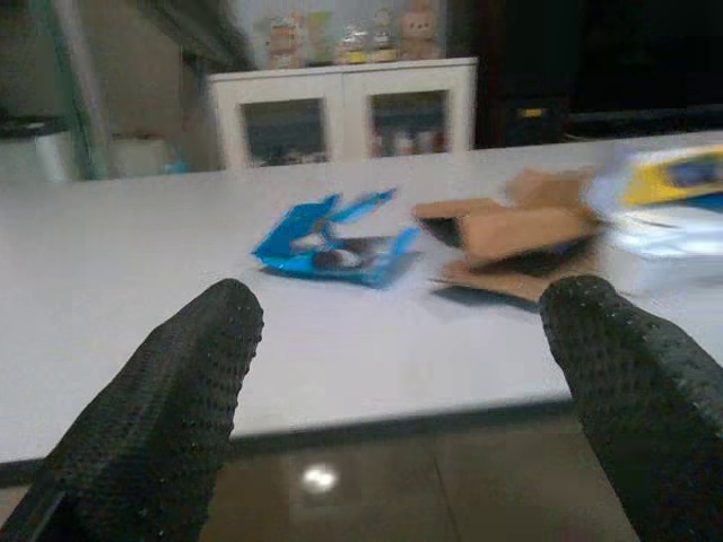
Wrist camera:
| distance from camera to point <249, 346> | 97 millimetres |
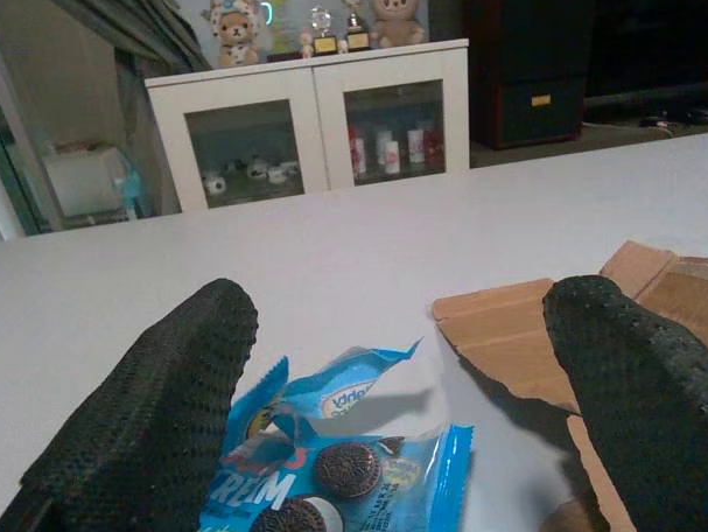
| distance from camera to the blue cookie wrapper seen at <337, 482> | 191 millimetres |
